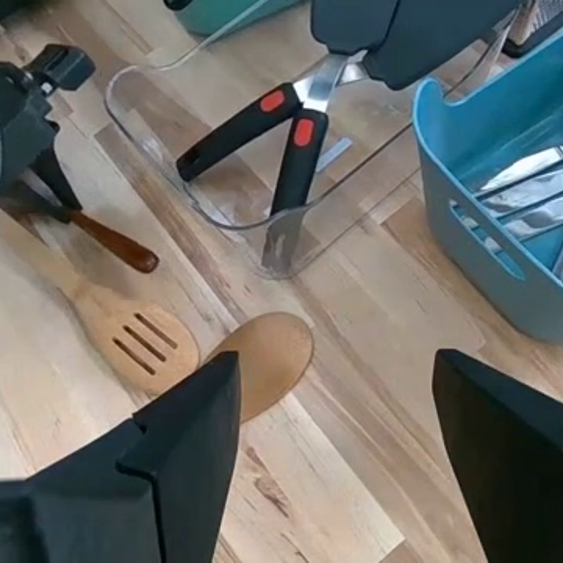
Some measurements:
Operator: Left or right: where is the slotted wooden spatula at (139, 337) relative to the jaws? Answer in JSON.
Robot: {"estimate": "left"}
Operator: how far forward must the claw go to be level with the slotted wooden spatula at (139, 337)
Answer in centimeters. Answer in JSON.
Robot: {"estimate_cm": 24.5}
